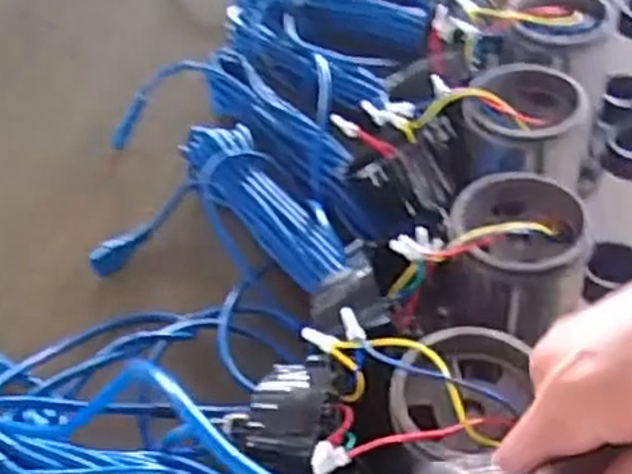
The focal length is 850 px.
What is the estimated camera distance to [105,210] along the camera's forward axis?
0.883m

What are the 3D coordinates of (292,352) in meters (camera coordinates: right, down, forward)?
(-0.020, 0.099, 0.734)

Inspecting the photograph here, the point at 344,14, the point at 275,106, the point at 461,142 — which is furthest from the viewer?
the point at 344,14

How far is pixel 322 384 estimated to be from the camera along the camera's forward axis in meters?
0.511

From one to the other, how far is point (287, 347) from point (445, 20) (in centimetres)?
33.0

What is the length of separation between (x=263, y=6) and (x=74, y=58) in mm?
269

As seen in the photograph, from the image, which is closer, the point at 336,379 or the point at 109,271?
the point at 336,379

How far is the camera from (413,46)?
3.282ft

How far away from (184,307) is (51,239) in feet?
0.523

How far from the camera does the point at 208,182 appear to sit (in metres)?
0.862

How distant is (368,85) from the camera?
934 millimetres

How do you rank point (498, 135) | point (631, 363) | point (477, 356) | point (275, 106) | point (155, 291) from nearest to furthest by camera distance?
point (631, 363), point (477, 356), point (498, 135), point (155, 291), point (275, 106)

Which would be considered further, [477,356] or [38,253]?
[38,253]

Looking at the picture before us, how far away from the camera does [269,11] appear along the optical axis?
105.9cm

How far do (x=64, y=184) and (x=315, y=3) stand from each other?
0.382m

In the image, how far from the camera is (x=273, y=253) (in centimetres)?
79.1

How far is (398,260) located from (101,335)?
0.999 feet

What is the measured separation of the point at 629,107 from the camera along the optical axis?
86.9 centimetres

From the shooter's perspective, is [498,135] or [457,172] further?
[457,172]

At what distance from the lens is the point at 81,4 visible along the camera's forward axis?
3.896 feet

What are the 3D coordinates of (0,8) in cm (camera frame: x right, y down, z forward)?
(-43.6, -31.6, 120.3)

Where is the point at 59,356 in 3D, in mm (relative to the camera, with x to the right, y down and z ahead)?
(-215, 101, 730)

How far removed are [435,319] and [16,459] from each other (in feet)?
1.000
